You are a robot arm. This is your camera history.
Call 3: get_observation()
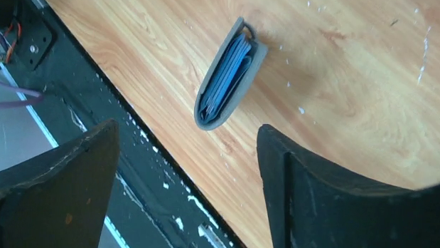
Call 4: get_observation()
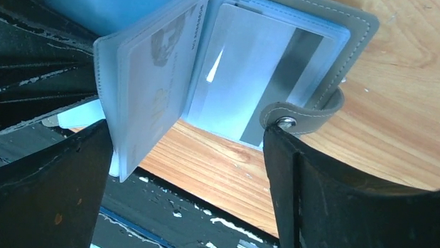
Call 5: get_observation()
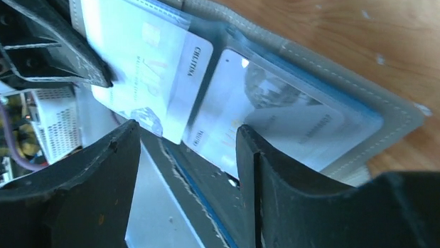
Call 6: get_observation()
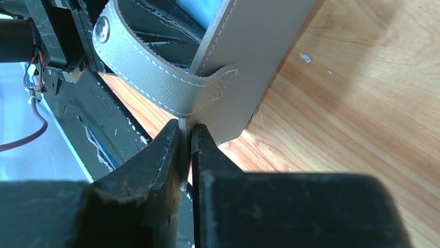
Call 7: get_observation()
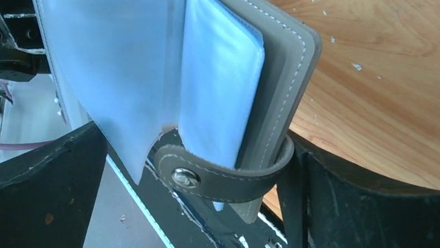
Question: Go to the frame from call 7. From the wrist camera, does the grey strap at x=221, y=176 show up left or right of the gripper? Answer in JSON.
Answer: {"value": "right"}

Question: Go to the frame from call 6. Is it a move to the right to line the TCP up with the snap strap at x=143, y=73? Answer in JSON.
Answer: {"value": false}

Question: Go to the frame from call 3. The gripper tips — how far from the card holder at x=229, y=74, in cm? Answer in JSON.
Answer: {"value_cm": 12}

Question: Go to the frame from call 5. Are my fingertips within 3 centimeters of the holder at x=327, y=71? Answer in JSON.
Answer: {"value": false}

